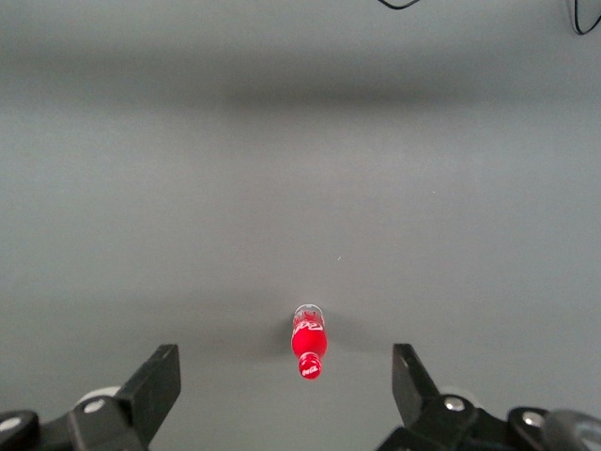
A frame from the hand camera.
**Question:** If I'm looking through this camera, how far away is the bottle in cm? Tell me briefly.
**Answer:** Looks like 54 centimetres.

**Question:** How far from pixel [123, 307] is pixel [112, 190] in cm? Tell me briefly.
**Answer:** Around 20 centimetres.

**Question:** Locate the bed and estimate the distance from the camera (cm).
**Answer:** This image doesn't seem to have a bed in it.

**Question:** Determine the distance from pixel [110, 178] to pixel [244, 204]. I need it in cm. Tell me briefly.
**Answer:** Around 22 centimetres.

